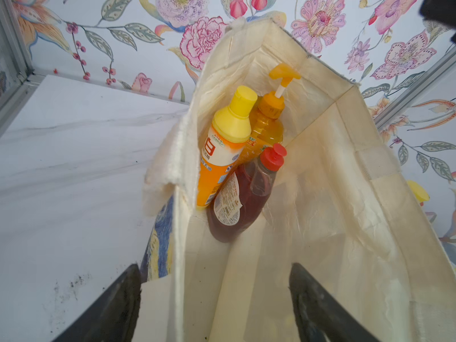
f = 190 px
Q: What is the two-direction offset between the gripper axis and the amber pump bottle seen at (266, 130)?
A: Right: 74mm and up: 5mm.
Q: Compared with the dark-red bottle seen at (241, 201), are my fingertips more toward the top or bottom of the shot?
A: Bottom.
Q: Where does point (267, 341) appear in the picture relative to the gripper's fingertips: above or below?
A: Below.
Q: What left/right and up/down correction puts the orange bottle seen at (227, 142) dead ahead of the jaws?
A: Right: 14mm and up: 4mm.
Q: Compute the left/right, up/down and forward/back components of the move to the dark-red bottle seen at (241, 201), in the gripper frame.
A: Right: 36mm, down: 76mm and forward: 159mm.
